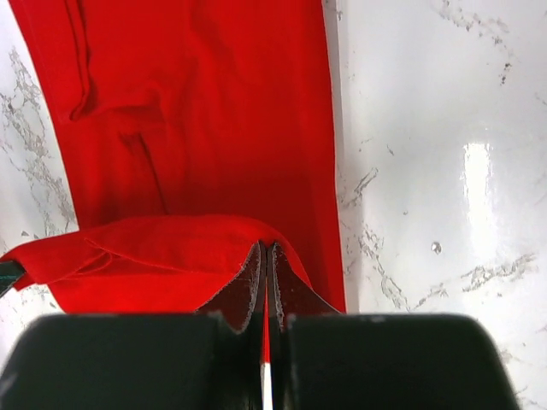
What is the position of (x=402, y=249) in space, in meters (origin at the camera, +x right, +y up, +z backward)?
(0.079, -0.027, -0.201)

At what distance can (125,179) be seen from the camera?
262mm

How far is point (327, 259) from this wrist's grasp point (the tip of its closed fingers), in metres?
0.08

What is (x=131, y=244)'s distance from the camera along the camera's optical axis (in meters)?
0.20

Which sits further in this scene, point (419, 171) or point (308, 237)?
point (308, 237)

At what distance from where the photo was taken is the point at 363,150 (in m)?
0.19

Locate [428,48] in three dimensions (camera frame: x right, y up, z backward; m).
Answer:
(0.077, 0.078, -0.164)

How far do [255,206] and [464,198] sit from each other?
0.12m

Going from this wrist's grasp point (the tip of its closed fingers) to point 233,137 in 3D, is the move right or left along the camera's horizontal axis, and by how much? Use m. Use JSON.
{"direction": "left", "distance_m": 0.022}

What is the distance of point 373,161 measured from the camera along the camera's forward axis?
191 millimetres

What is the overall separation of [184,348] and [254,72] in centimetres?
18.6

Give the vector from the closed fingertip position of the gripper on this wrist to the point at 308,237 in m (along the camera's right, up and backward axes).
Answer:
(0.025, 0.001, -0.065)

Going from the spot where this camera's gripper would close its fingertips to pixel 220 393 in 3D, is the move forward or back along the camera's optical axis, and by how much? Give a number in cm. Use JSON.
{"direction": "back", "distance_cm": 10.8}

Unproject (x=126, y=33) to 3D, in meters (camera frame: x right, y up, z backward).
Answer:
(-0.096, 0.114, -0.219)

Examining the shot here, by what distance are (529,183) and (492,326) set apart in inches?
3.42

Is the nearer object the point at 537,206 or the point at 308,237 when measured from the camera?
the point at 537,206

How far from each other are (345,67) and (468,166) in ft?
0.27

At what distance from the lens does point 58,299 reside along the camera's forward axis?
271mm

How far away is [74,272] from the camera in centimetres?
22.9

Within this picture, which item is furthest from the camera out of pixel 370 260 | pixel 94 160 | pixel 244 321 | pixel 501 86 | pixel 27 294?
pixel 27 294

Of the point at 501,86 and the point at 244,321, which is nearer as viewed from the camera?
the point at 244,321

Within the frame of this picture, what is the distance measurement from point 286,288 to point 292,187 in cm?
12.0

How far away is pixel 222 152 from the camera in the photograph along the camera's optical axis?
0.719 ft

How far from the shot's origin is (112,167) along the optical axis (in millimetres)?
264

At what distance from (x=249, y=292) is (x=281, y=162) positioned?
12.6 centimetres

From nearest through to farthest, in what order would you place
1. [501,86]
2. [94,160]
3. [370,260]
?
[501,86]
[370,260]
[94,160]

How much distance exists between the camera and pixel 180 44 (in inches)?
8.16
